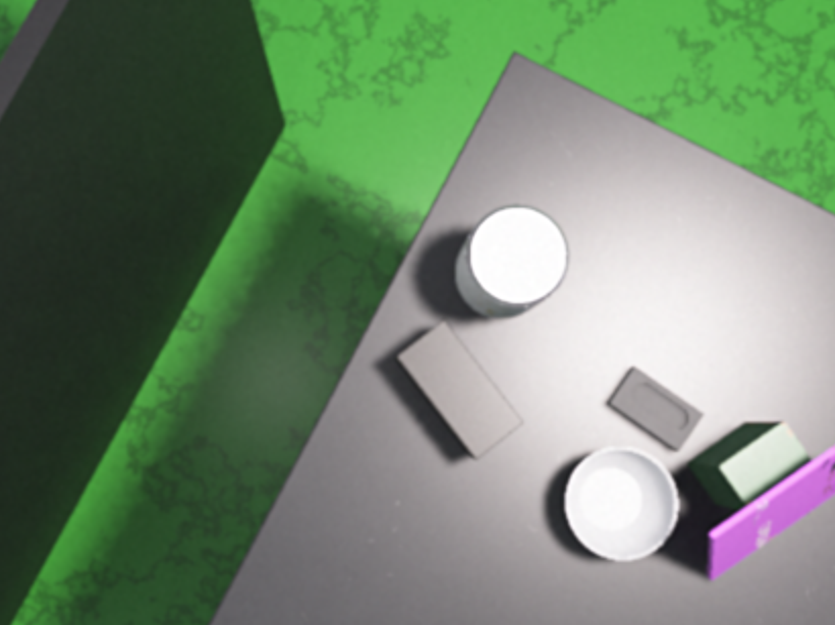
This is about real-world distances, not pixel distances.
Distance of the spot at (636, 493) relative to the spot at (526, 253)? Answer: Roughly 9 inches
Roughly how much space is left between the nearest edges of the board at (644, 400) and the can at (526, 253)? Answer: Roughly 3 inches
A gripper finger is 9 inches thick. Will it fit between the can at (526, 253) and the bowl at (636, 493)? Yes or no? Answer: No
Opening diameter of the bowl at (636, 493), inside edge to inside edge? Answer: Roughly 3 inches
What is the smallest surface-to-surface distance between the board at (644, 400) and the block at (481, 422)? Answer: Roughly 3 inches
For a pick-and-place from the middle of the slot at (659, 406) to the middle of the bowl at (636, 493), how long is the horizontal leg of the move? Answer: Roughly 3 inches
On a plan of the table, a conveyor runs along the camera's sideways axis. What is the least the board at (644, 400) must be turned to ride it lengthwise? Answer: Roughly 35°
